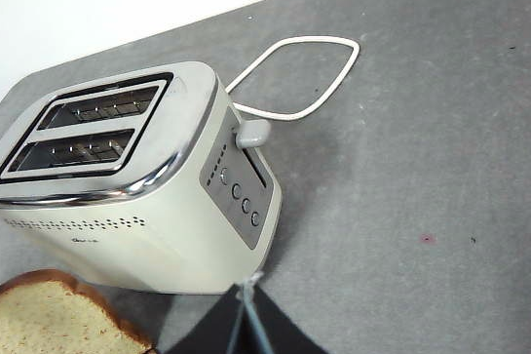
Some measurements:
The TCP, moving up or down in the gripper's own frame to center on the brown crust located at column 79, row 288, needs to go 5.2 inches down.
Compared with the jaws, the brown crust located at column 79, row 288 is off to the left.
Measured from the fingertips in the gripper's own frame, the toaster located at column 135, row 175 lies 3.3 inches to the left, 0.8 inches down and 7.9 inches forward.
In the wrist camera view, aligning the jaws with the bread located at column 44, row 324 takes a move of 6.8 inches to the left and 6.0 inches down.
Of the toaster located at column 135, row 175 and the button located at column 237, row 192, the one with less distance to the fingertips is the toaster.
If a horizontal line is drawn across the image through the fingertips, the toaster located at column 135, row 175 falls above it.
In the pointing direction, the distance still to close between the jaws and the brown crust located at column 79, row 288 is 9.0 inches.
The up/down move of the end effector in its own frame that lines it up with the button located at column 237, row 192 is 2.1 inches down.
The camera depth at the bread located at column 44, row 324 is 14.6 inches.
